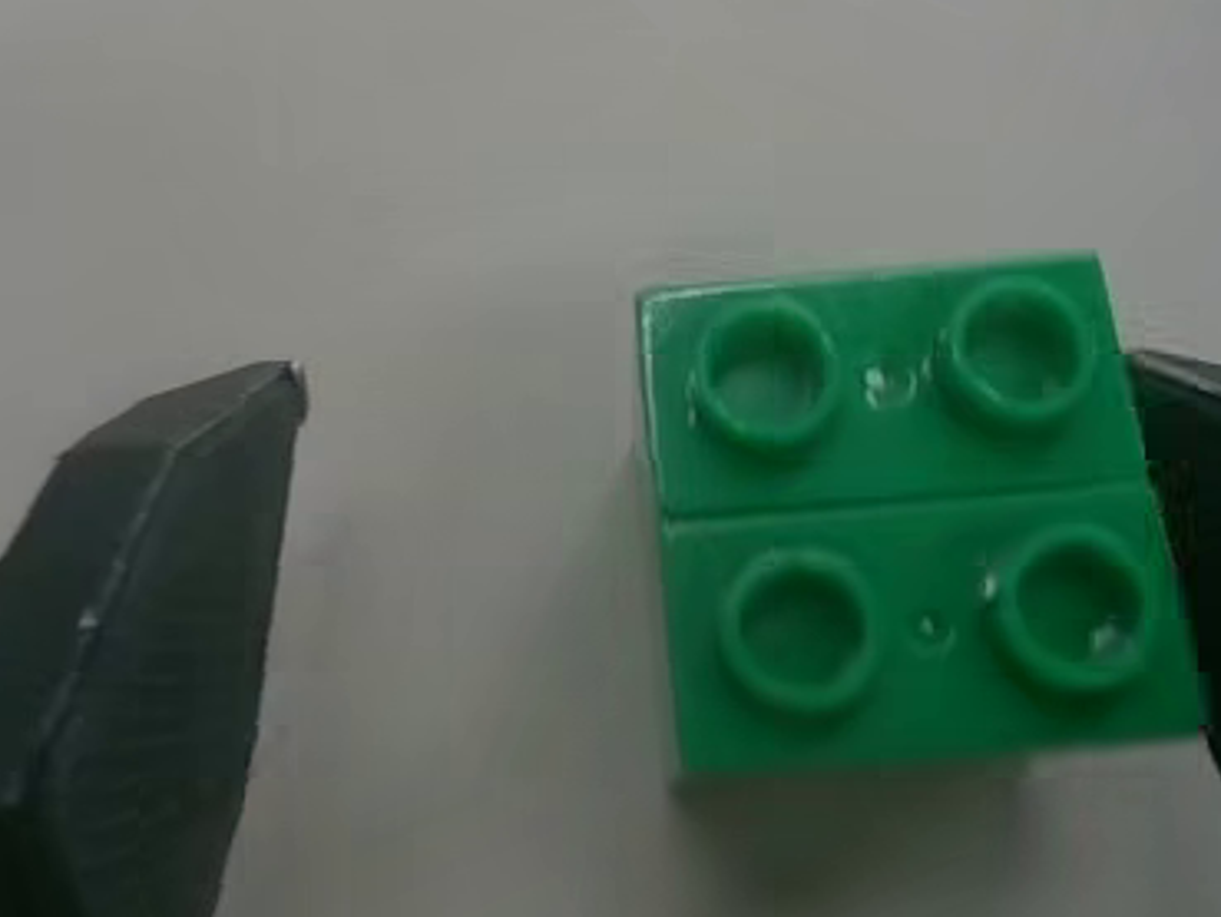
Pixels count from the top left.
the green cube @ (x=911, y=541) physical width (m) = 0.030
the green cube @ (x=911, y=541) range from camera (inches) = 3.1
